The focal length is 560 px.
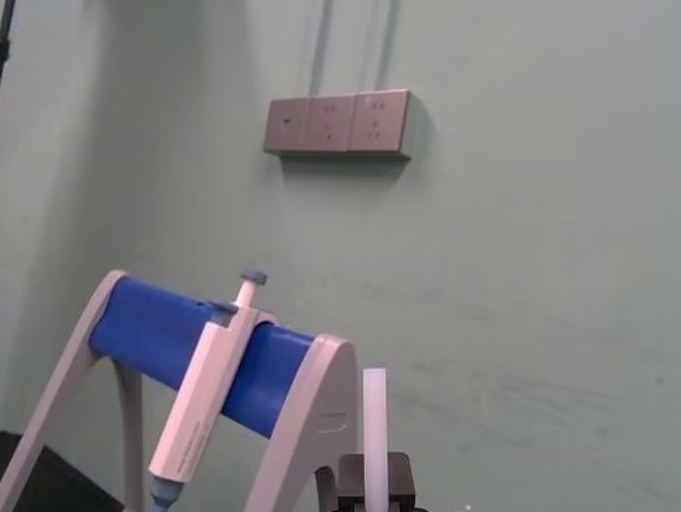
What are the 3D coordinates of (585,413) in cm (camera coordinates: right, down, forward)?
(27.1, 17.5, 60.9)

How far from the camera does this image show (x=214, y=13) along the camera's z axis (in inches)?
43.73

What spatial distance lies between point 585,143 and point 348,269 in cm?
36.1

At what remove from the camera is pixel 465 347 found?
0.704 m

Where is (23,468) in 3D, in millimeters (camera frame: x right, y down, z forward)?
(-277, 186, 478)

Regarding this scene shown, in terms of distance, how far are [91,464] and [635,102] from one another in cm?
118.2

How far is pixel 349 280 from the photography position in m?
0.825

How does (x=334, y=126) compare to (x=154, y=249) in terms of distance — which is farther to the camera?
(x=154, y=249)

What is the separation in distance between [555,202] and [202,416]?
489mm

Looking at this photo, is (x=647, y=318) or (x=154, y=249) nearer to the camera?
(x=647, y=318)

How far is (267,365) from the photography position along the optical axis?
37.0cm

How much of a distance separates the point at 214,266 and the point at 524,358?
1.898ft

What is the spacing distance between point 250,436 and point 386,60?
0.625 metres

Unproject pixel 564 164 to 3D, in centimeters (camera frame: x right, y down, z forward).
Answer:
(26.6, -10.8, 66.2)

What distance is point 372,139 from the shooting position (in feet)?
2.585

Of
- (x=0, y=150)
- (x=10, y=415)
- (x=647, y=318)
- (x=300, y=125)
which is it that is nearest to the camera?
(x=647, y=318)

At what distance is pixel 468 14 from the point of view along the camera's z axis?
30.18 inches

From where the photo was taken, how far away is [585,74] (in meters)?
0.663

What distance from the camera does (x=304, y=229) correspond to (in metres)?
0.890

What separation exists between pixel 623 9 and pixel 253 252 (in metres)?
0.632

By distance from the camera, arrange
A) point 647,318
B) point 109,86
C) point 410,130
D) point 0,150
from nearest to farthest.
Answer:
point 647,318, point 410,130, point 109,86, point 0,150

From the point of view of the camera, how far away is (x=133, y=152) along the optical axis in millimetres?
1221

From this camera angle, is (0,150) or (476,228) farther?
(0,150)
